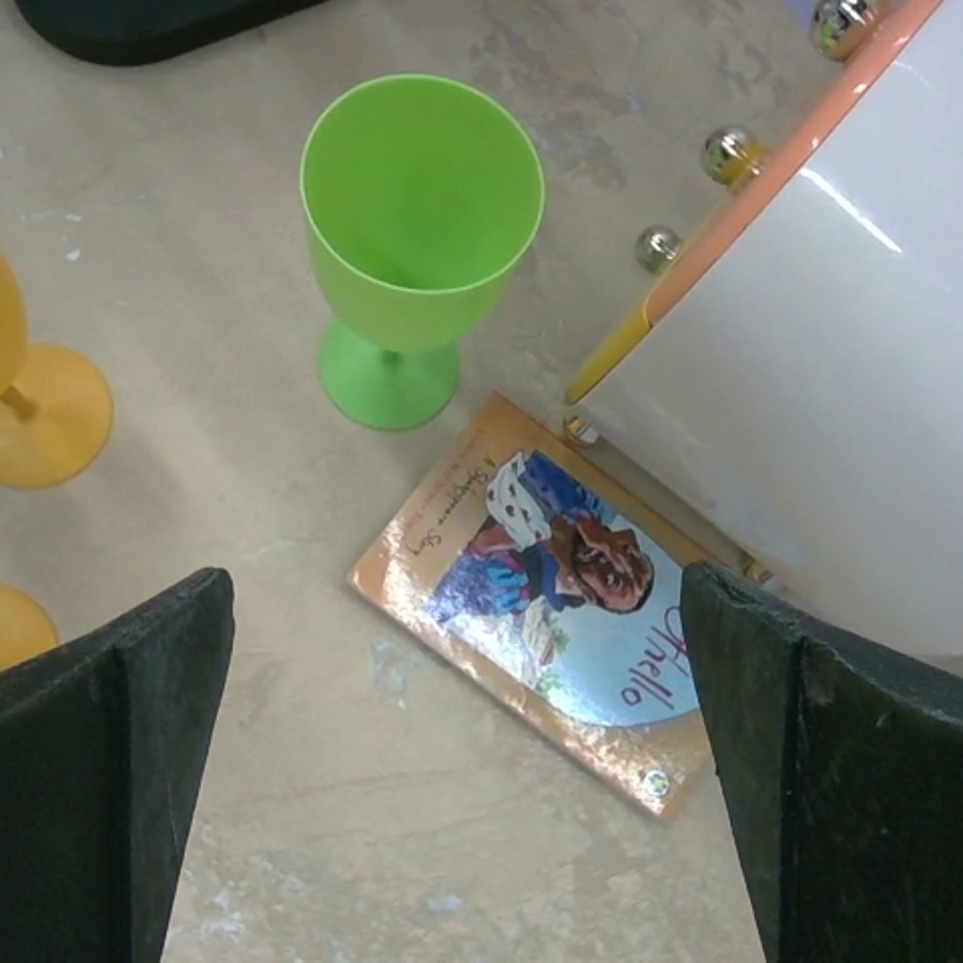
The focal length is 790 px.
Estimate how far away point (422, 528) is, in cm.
39.9
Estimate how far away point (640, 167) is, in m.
0.474
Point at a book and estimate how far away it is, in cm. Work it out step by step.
Pixel: (518, 560)
Edges: (503, 705), (651, 512)
Apparent size = √((651 − 503)² + (705 − 512)²) = 243 px
Real size ≈ 12.8 cm
Depth = focal length × real size ÷ apparent size = 790 × 12.8 ÷ 243 = 41.6 cm
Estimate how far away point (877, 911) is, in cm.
8.0
